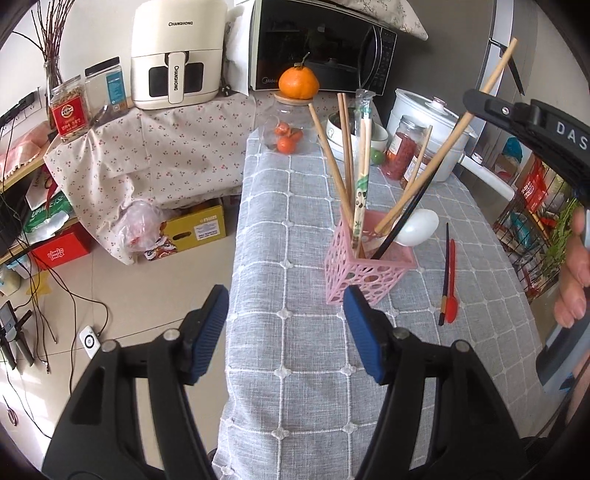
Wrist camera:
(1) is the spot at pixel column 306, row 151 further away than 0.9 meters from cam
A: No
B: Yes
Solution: A: No
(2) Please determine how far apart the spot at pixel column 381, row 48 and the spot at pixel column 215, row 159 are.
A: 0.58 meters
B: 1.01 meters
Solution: A: 0.58 meters
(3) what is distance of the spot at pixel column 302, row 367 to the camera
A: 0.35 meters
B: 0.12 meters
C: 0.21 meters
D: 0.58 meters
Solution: C: 0.21 meters
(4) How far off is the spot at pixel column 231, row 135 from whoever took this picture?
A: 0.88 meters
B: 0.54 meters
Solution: B: 0.54 meters
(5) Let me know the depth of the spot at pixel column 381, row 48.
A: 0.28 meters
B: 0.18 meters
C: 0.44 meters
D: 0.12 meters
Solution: C: 0.44 meters
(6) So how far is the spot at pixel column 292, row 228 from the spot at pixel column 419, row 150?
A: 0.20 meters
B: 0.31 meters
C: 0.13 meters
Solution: B: 0.31 meters
